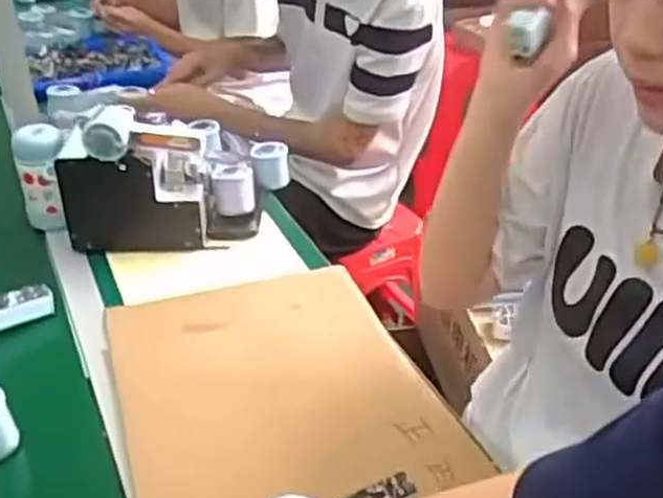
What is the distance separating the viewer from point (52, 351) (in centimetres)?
94.8

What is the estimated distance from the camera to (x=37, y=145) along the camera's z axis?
1.019 metres

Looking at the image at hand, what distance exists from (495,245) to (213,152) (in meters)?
0.565

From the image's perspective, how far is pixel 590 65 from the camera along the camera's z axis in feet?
2.408

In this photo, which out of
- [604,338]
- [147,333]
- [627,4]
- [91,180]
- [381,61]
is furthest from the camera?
[381,61]

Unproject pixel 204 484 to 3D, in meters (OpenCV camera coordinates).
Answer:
(-0.112, 0.208, 0.671)

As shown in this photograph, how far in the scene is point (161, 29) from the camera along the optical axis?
1808 millimetres

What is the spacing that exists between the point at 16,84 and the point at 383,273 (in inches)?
30.16

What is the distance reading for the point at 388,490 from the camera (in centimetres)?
66.5

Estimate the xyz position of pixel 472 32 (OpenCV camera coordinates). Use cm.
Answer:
(41.9, -64.2, 235.6)

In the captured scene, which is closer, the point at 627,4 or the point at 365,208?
the point at 627,4

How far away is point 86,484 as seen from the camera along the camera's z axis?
934mm

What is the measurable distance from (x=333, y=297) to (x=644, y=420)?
68.0 cm

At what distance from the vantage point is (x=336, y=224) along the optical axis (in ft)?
4.766

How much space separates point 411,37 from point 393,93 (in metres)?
0.113

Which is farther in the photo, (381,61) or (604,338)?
(381,61)

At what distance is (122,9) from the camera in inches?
67.55

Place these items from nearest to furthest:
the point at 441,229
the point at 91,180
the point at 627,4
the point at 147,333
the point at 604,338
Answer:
the point at 627,4 → the point at 604,338 → the point at 441,229 → the point at 147,333 → the point at 91,180

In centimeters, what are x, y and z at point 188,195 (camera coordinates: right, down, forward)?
(-19.3, -7.2, 103.9)

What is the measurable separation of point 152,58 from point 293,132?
0.415 metres

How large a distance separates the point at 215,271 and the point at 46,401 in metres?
0.279

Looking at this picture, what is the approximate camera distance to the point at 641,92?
0.555 metres
